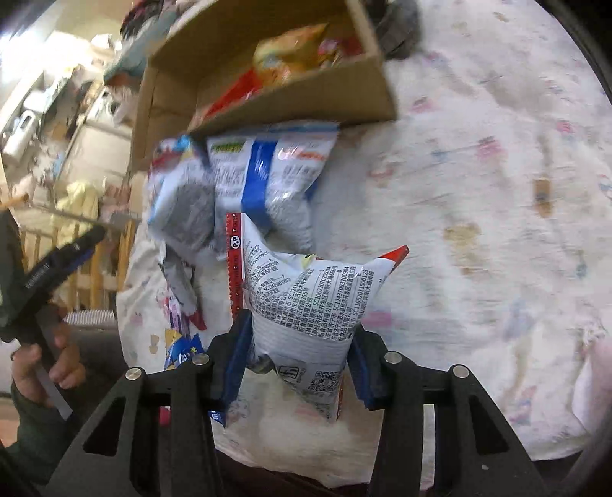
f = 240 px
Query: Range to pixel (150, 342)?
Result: approx. 27.1 centimeters
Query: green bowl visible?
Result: no
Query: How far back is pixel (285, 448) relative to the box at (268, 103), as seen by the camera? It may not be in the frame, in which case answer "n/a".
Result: approx. 2.6 centimeters
